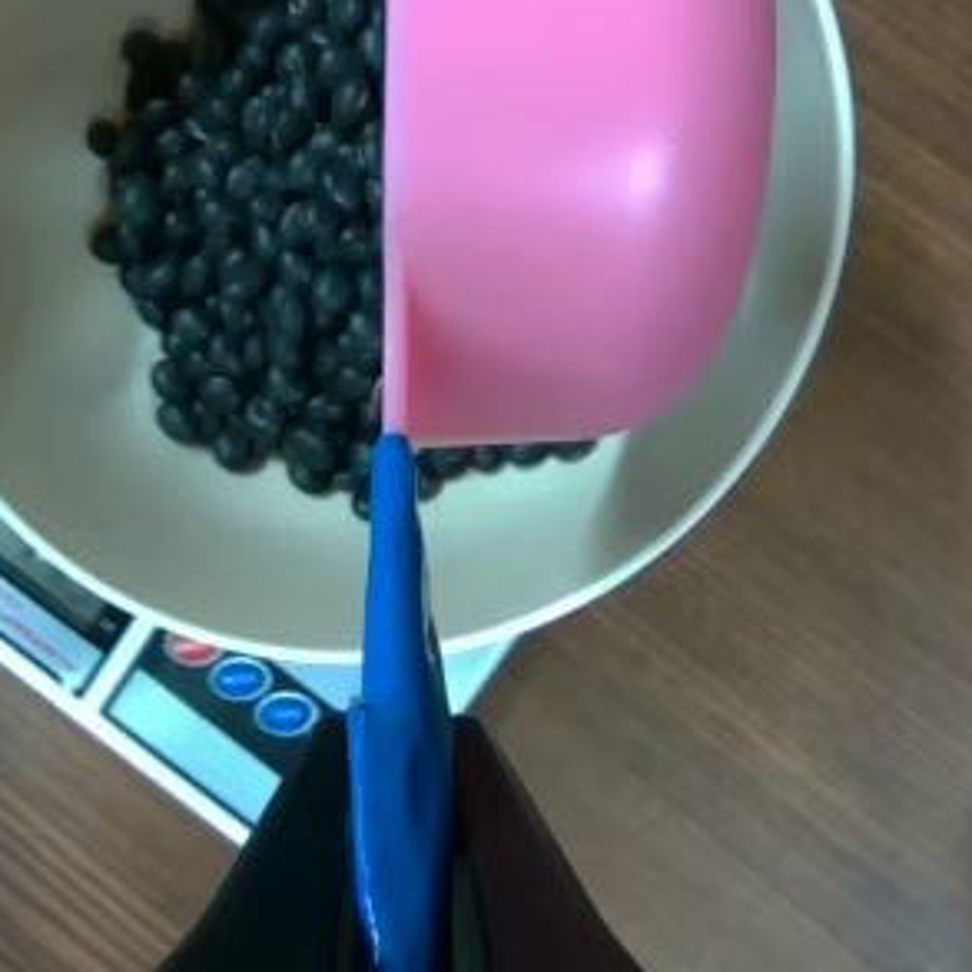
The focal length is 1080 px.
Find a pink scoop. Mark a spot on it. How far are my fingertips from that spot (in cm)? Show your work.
Where the fingertips would meet: pixel (404, 768), depth ≈ 9.5 cm
Pink scoop: pixel (585, 48), depth ≈ 10.6 cm
Forward = object depth - fingertip depth = 10.6 - 9.5 = 1.1 cm
Right of the fingertips ≈ 1.8 cm
Down from the fingertips ≈ -6.7 cm
Distance = sqrt(forward^2 + right^2 + down^2) = sqrt(1.1^2 + 1.8^2 + (-6.7)^2) = 7.0 cm
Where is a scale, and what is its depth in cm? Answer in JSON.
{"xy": [207, 711], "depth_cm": 26.9}
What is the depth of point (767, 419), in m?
0.171
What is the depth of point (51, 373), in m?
0.219
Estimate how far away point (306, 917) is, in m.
0.060
